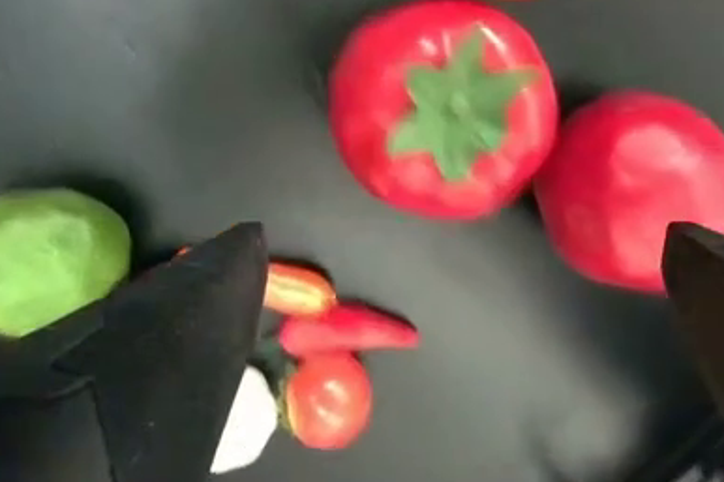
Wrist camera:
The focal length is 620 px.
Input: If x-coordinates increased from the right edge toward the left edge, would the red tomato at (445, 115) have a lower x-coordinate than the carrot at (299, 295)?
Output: yes
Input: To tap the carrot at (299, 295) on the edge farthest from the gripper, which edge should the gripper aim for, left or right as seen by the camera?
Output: left
